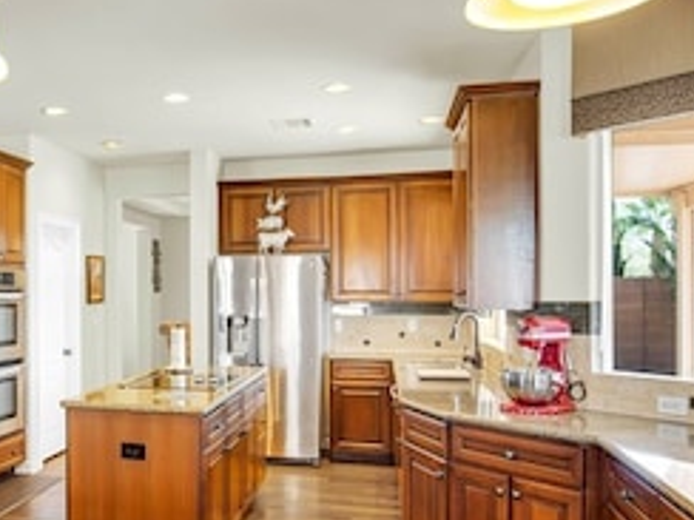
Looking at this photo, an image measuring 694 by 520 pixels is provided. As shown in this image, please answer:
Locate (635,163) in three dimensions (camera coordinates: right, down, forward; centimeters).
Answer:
(120, -41, 379)

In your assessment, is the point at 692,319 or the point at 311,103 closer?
the point at 692,319

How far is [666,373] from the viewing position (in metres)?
3.55

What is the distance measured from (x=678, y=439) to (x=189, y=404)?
6.15ft

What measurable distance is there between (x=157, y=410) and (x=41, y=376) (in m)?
2.87

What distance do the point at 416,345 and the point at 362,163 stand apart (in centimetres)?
166

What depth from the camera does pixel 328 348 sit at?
21.5 ft

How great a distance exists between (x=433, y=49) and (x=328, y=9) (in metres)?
0.83

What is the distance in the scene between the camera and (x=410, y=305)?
6.76 metres

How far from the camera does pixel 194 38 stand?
3.65 m

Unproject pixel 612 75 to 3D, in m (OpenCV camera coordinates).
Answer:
(1.04, -0.76, 3.60)

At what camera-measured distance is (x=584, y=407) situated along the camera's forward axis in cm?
365

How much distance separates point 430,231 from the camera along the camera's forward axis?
655 cm

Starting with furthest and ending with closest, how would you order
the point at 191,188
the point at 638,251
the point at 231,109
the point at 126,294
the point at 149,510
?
1. the point at 126,294
2. the point at 191,188
3. the point at 231,109
4. the point at 638,251
5. the point at 149,510

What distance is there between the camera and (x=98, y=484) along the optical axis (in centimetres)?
318

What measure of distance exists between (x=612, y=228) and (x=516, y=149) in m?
0.58

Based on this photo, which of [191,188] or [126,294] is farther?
[126,294]

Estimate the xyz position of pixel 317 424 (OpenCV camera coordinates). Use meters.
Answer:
(-0.29, 1.36, 6.13)

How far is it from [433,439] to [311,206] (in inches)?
137

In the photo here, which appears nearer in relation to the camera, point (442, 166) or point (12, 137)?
point (12, 137)

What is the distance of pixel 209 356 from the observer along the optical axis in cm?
629

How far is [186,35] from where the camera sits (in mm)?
3603

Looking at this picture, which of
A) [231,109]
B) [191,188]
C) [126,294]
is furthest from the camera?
[126,294]
